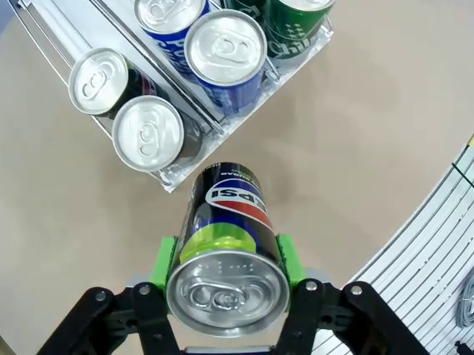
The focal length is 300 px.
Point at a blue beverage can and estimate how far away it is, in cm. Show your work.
Location: (226, 42)
Endpoints: (187, 62), (264, 62)
Size in pixels = 264 - 187 = 77 px
Physical size ≈ 4.8 cm
Depth = focal length × physical size / size in pixels = 300 × 4.8 / 77 = 18.7 cm
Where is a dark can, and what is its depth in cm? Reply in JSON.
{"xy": [106, 80], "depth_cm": 20.3}
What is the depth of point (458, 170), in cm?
43.1
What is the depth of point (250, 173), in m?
0.196
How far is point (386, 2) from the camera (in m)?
0.312
